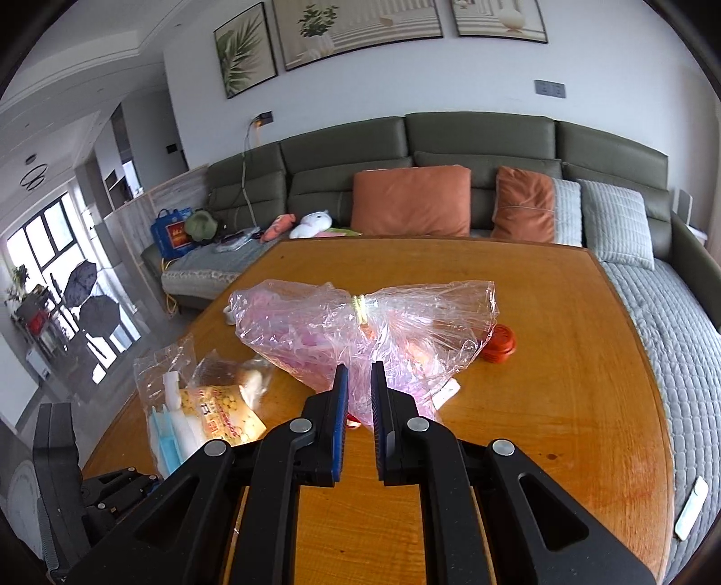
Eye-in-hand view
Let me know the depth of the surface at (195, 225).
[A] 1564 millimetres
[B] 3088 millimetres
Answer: A
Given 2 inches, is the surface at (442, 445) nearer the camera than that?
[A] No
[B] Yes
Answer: A
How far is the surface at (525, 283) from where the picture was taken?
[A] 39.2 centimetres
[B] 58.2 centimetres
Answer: A
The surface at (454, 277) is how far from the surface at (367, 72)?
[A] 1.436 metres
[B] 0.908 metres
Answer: A
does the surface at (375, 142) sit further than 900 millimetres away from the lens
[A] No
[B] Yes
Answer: B
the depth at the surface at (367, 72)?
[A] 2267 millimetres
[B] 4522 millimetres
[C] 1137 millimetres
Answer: C
